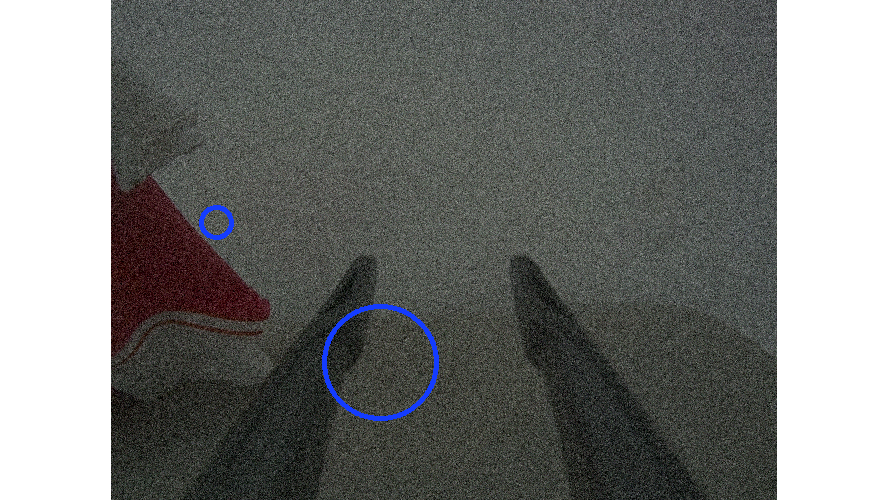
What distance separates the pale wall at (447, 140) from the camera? about 54.4 cm
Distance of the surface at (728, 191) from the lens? about 57.4 cm
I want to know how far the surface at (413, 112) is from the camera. about 53.0 cm
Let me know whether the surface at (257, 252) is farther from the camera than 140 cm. no
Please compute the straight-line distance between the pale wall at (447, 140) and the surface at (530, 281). about 48.8 cm
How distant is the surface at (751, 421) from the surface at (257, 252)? about 68.8 cm
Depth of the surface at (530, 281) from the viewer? about 9.4 cm
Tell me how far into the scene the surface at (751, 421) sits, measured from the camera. about 26.6 cm
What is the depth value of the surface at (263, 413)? about 6.0 cm
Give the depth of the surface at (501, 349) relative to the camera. about 36.6 cm
